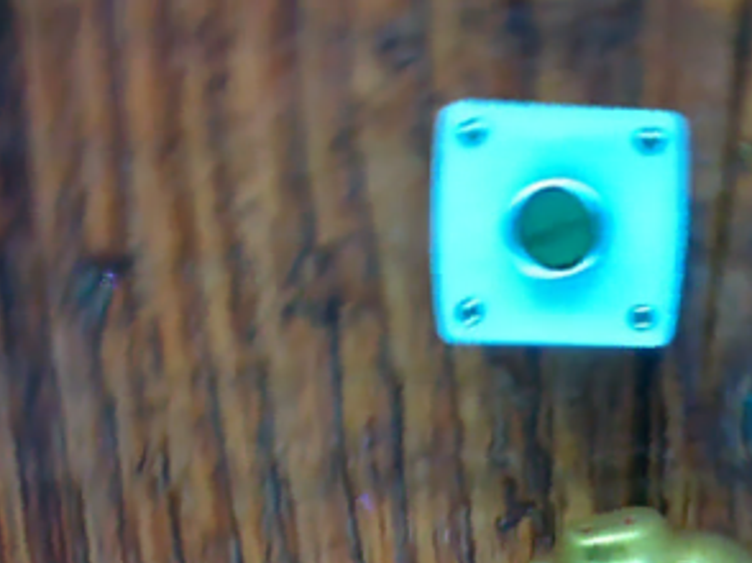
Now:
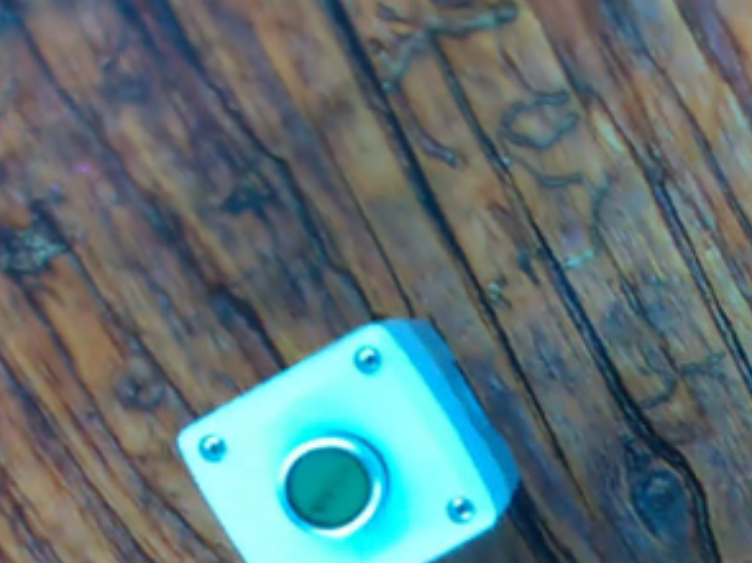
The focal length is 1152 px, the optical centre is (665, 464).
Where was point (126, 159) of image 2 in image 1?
out of view
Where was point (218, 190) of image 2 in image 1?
out of view
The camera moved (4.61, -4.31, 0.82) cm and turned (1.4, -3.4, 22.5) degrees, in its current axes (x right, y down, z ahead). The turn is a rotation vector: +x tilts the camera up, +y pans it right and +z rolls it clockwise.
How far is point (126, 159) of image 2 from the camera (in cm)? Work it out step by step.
Same point in image 1: out of view, so can't triangulate
Depth ≈ 40.2 cm
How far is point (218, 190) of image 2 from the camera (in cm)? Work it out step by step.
Same point in image 1: out of view, so can't triangulate
Depth ≈ 40.4 cm
